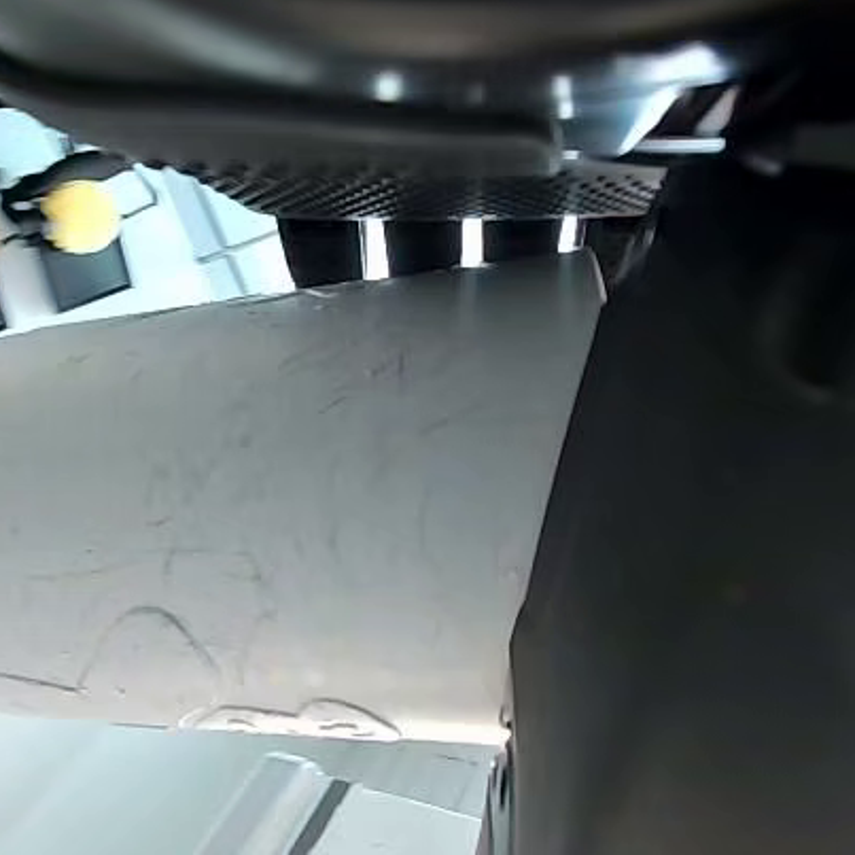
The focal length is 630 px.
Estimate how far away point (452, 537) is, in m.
0.067
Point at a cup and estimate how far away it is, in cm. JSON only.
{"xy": [221, 516], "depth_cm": 7.3}
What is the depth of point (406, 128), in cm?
5.0
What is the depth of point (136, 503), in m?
0.077
